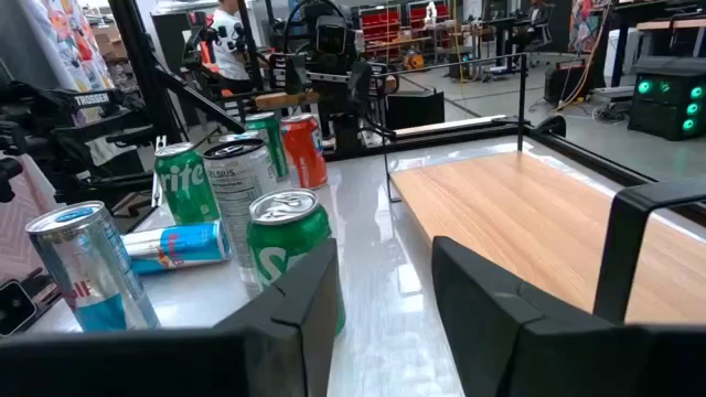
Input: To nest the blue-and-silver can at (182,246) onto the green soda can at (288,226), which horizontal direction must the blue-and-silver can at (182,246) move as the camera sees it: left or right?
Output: Right
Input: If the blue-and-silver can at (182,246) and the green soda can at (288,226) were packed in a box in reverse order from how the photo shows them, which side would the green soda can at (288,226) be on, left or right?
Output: Left
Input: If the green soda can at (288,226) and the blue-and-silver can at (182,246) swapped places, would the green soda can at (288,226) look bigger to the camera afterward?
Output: No
